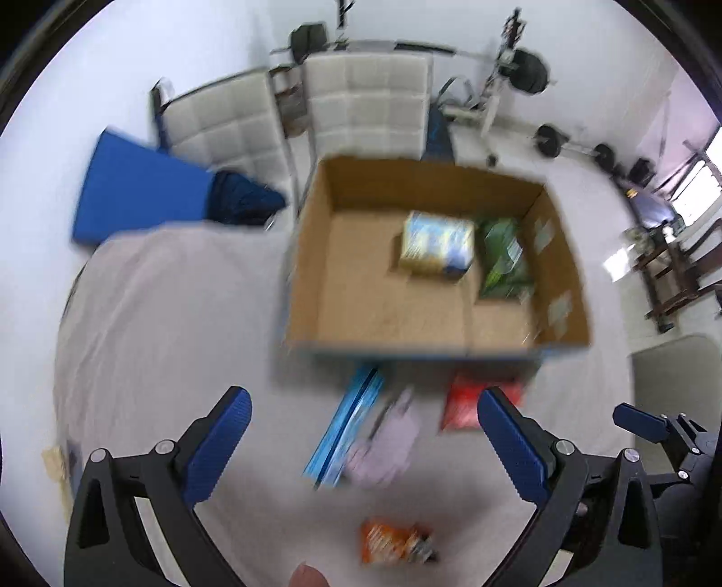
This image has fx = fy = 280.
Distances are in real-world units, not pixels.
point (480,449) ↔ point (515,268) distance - 24.3 centimetres.
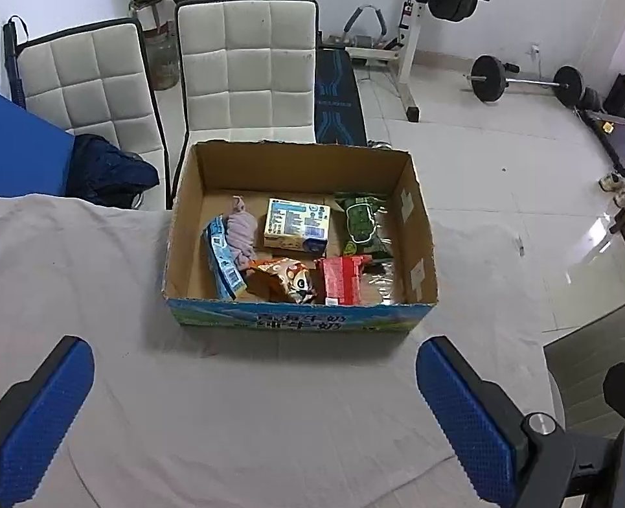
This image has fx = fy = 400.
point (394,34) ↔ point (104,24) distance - 170.8 centimetres.
